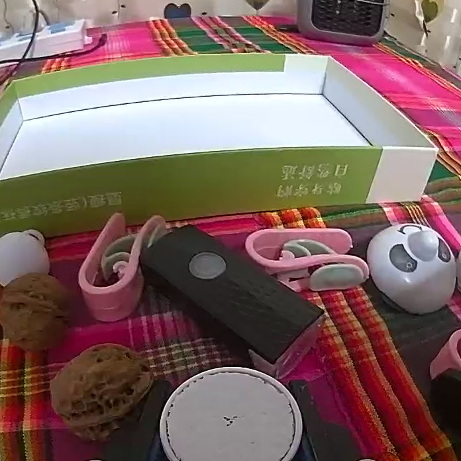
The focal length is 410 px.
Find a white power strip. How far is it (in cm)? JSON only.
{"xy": [57, 40], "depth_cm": 37.4}
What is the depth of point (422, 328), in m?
0.152
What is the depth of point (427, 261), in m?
0.152
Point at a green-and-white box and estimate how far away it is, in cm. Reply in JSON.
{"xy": [212, 132], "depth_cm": 24.4}
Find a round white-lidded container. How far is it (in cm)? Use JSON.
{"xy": [230, 428], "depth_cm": 9.2}
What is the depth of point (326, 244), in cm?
16.7
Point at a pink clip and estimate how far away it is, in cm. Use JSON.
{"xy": [108, 303], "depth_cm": 14.1}
